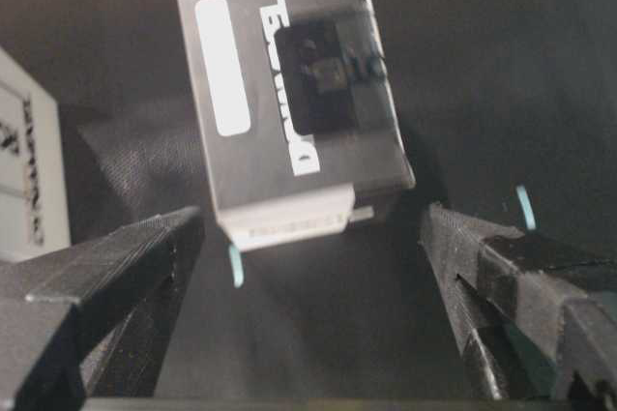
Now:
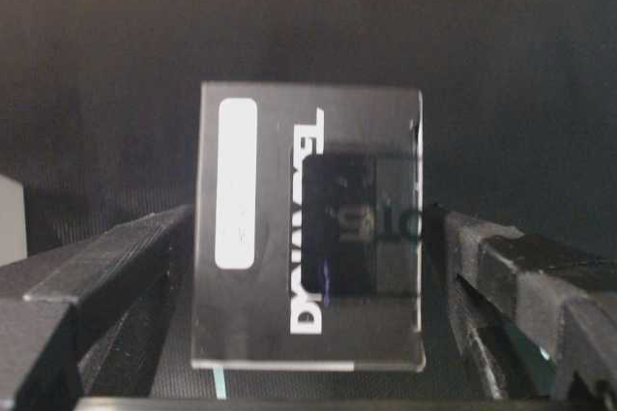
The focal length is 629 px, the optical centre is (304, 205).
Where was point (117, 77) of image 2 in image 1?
[132, 9]
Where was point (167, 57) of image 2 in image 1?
out of view
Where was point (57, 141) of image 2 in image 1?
[83, 65]
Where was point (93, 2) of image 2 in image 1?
out of view
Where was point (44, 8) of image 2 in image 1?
out of view
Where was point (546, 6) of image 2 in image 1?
out of view
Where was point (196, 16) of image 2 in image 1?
out of view
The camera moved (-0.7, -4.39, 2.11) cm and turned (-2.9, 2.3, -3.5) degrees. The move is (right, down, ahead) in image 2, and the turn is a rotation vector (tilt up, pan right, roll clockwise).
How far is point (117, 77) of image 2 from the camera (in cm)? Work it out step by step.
Same point in image 1: (132, 9)
Lens distortion: small
Corrected for the turn = (132, 9) rotated by (2.9, -2.3, 3.5) degrees = (115, -40)
Parallax in y = -40 - 77 = -117 px
Pixels from centre = -40 - 205 = -245 px
Depth = (focal length * move down - pixels from centre * move ahead) / parallax = (629 * (-4.39) - (-245) * 2.11) / (-117) = (-2761.31 - (-516.95)) / (-117) = -2244.36 / (-117) = 19.2 cm
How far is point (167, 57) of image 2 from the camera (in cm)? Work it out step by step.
Same point in image 1: out of view, so can't triangulate
Depth ≈ 19.0 cm
